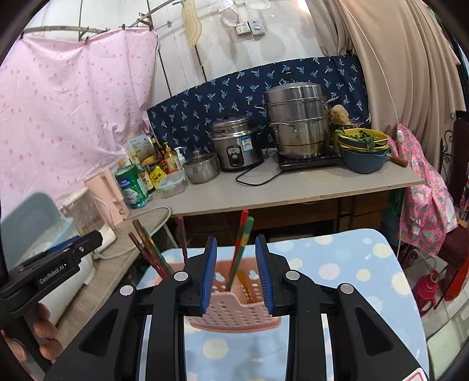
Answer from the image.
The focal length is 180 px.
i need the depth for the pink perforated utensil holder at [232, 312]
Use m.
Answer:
Roughly 0.240 metres.
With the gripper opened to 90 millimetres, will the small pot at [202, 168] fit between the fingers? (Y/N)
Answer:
N.
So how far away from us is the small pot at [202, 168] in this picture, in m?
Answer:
Roughly 0.875 metres.
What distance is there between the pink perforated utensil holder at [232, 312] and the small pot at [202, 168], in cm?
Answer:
Roughly 72.8 centimetres.
